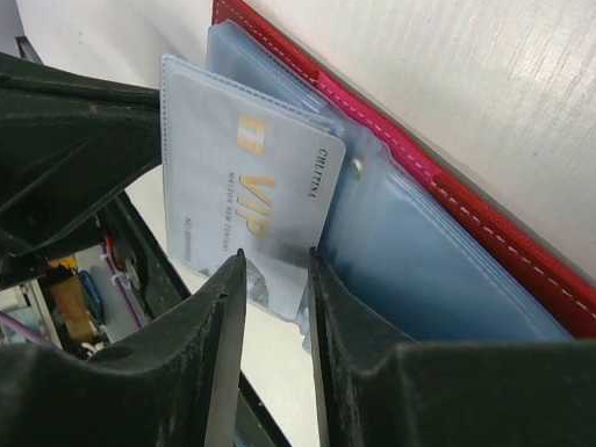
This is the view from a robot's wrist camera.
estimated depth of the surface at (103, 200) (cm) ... 17.8
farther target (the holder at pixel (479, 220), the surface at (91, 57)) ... surface at (91, 57)
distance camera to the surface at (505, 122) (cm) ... 8.5
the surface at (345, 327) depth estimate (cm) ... 8.7
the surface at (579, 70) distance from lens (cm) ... 7.2
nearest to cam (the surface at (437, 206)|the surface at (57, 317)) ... surface at (437, 206)
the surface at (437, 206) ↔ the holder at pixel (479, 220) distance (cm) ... 0.9
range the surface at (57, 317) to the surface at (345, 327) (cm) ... 250.6
